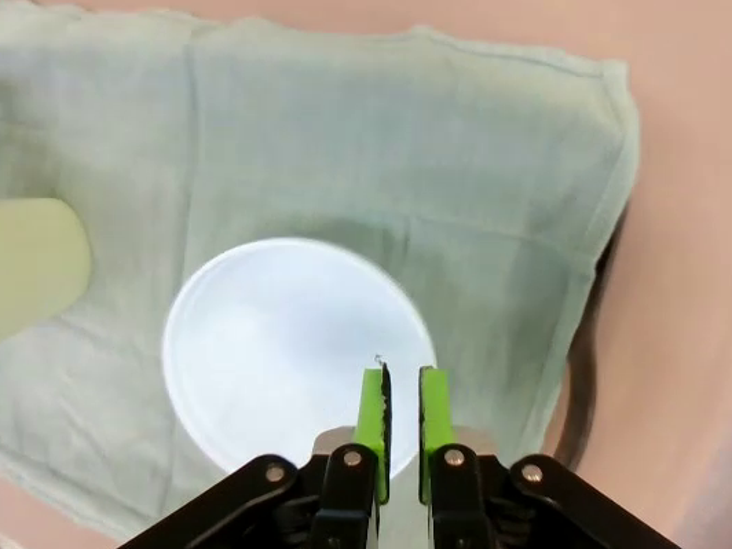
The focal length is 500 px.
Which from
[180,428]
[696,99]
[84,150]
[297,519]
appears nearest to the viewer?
[297,519]

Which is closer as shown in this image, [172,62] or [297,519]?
[297,519]

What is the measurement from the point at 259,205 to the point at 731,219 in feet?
0.76

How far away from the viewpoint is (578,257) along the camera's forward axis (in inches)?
7.73

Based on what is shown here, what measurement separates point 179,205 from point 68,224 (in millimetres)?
70

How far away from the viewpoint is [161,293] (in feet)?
0.83

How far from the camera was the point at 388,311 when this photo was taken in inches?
7.49

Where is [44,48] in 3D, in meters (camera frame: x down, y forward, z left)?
(-0.122, 0.217, 0.180)

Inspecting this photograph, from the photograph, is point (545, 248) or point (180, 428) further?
point (180, 428)

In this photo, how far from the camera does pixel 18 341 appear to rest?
28.1 centimetres

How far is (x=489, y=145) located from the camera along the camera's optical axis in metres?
0.20

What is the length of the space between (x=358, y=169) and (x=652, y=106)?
0.14 m

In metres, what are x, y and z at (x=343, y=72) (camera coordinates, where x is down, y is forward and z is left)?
(-0.083, 0.194, 0.010)

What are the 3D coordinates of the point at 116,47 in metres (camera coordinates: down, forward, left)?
(-0.111, 0.209, 0.125)

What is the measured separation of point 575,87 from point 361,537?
0.20 metres

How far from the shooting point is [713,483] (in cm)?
113.4

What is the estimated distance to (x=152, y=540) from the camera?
0.08 meters

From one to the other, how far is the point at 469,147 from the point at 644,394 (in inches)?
6.12

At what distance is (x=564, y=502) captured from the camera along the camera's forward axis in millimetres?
87

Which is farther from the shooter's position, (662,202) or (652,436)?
(652,436)

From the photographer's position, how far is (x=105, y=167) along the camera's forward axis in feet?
0.79

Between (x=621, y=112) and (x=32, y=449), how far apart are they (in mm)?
418

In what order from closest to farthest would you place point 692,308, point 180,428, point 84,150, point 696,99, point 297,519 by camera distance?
1. point 297,519
2. point 696,99
3. point 692,308
4. point 84,150
5. point 180,428
